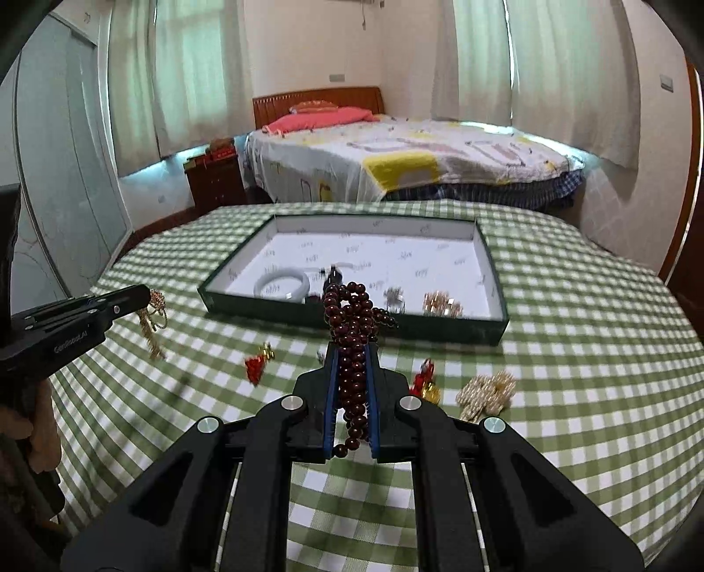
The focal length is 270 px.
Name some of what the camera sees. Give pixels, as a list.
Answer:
- chain (152, 324)
- dark red bead string (352, 335)

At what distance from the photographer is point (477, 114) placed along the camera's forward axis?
4.869ft

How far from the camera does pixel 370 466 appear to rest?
15.6cm

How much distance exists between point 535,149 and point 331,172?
1.11m

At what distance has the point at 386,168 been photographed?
606 mm

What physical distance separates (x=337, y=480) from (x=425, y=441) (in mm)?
134

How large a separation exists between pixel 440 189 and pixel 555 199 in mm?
872

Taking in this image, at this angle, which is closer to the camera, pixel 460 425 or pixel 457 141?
pixel 460 425

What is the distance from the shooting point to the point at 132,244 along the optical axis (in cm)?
183.3

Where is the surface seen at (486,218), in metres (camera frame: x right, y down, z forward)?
(0.267, -0.129, 0.483)

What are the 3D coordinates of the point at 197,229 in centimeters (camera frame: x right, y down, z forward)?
(-34.9, -12.4, 53.4)

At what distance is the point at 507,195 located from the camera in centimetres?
84.1

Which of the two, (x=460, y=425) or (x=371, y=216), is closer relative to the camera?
(x=460, y=425)

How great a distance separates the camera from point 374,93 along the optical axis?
238.2cm

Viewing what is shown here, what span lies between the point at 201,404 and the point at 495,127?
6.834ft

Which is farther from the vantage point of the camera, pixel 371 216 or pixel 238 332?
pixel 371 216

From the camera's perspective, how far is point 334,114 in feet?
6.37

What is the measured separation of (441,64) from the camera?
5.122ft
